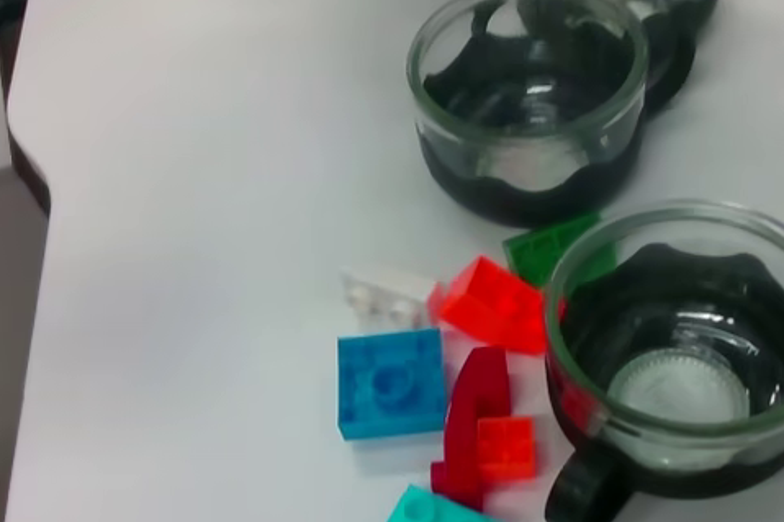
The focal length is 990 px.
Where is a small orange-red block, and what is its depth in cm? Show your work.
Pixel: (506, 445)
Edges: (503, 418), (508, 480)
Apparent size = √((508 - 503)² + (480 - 418)²) = 62 px
True size ≈ 1.8 cm
Depth = focal length · true size / apparent size = 990 · 1.8 / 62 = 28.7 cm
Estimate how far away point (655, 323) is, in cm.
29.5
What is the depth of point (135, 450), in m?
0.302
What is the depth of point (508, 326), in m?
0.299
